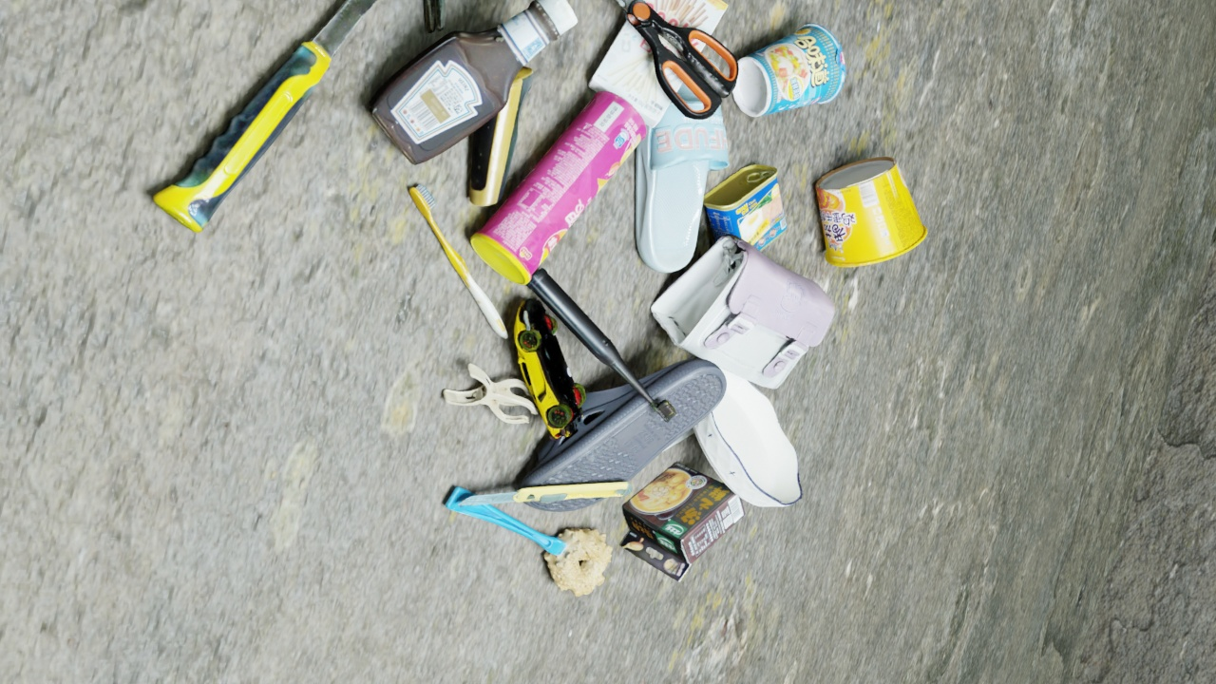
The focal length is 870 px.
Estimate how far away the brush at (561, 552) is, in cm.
99.8
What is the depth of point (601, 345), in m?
0.914
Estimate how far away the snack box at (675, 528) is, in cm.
108.6
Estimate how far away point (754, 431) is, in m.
1.074
